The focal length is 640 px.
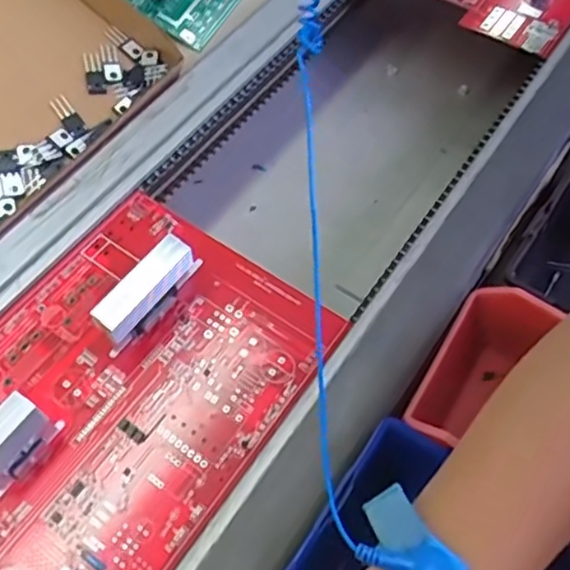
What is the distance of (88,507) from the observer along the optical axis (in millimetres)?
378

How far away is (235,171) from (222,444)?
329 mm

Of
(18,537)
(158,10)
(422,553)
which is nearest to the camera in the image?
(422,553)

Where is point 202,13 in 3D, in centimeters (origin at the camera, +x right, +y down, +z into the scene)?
(-8.1, -26.6, 61.2)

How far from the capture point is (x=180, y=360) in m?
0.427

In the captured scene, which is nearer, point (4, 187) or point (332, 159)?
point (4, 187)

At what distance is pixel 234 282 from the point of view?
18.03 inches

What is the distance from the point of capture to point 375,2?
0.651 metres

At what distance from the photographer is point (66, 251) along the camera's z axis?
0.471 m

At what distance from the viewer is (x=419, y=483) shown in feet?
1.234

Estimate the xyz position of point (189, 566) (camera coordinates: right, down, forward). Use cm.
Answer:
(-5.3, 15.3, 35.8)

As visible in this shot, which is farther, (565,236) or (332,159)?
(332,159)

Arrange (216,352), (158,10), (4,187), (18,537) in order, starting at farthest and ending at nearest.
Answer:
(158,10) → (4,187) → (216,352) → (18,537)

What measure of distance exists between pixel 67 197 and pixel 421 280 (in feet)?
0.891

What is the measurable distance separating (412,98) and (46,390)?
1.714 feet

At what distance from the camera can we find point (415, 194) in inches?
25.48

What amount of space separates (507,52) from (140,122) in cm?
34.7

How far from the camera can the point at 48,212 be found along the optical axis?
0.476m

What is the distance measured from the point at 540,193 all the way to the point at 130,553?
1.270ft

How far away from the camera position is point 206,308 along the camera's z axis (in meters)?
0.448

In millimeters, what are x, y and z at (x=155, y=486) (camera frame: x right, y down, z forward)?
(-77, 119, 385)

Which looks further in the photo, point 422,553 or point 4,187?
point 4,187
